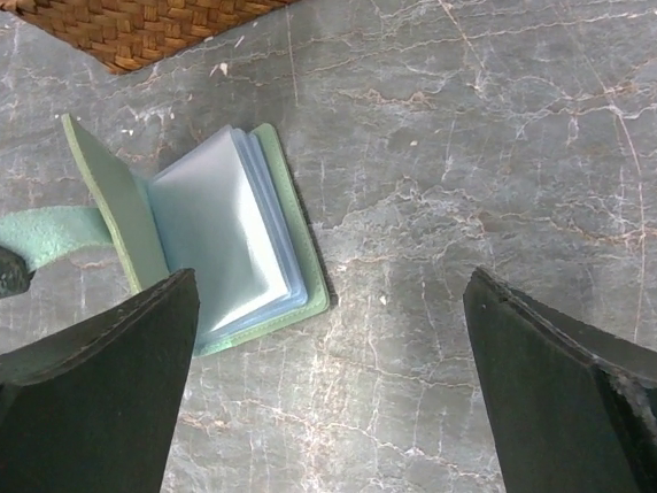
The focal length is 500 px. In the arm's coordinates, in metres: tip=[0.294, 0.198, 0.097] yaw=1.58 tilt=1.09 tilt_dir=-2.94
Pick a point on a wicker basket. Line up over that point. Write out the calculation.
Wicker basket: at (130, 1)
Where the gripper would land: (400, 288)
Gap right in the image ≈ -0.122 m
Gap up in the image ≈ 0.142 m
Image right, in the arm's axes = (cos(yaw), sin(yaw)) = (cos(1.58), sin(1.58)) = (-0.009, 1.000)
Image up, in the arm's axes = (-sin(yaw), cos(yaw)) = (-1.000, -0.009)
Move = gap right · image right + gap up · image up = -0.122 · (-0.009, 1.000) + 0.142 · (-1.000, -0.009) = (-0.141, -0.123) m
Goal = tip + move = (0.294, 0.198) + (-0.141, -0.123) = (0.153, 0.075) m
Distance to move = √((-0.141)² + (-0.123)²) = 0.187 m
Lined up before moving (within 0.02 m)? 0.187 ≥ 0.02, so no
